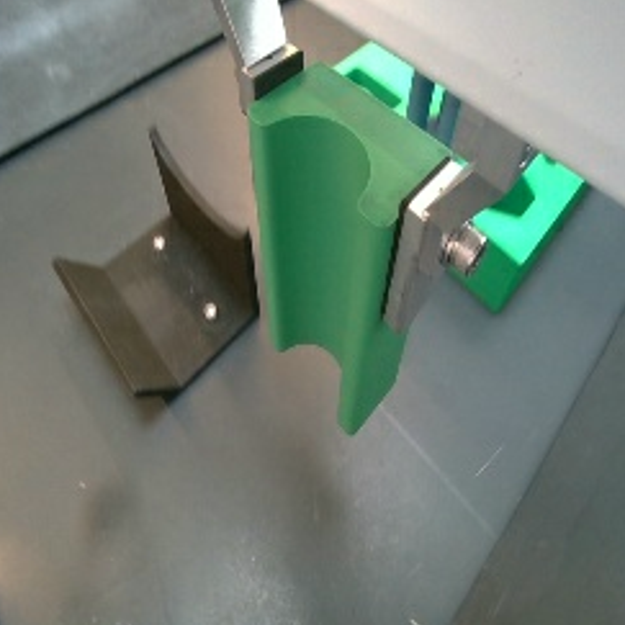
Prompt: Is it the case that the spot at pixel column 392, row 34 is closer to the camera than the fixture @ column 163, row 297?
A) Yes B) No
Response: A) Yes

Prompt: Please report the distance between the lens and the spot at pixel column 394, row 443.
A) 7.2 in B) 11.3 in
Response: B) 11.3 in

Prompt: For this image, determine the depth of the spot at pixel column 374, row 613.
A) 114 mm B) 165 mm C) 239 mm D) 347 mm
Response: C) 239 mm

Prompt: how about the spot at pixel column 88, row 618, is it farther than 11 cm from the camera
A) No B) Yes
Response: B) Yes

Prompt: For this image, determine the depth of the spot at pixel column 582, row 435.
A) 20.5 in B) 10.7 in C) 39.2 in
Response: B) 10.7 in

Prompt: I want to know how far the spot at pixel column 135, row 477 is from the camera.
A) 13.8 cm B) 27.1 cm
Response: B) 27.1 cm

